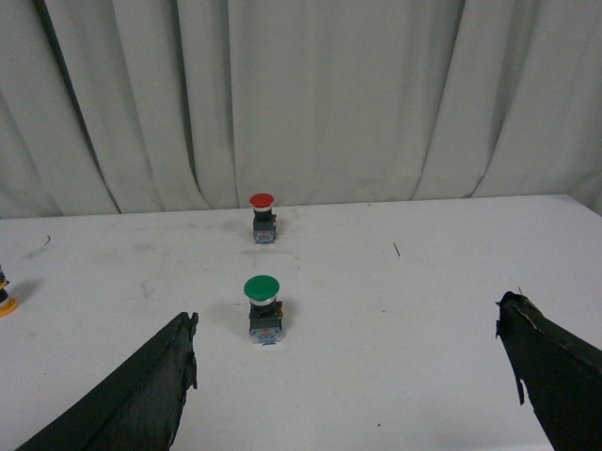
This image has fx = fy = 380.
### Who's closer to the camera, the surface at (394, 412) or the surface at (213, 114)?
surface at (394, 412)

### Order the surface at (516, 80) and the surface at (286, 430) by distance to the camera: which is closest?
surface at (286, 430)

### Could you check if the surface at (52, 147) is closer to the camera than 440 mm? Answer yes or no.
No

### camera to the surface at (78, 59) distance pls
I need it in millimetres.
540

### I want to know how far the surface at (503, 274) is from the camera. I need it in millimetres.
528

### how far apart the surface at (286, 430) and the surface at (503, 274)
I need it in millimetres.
374

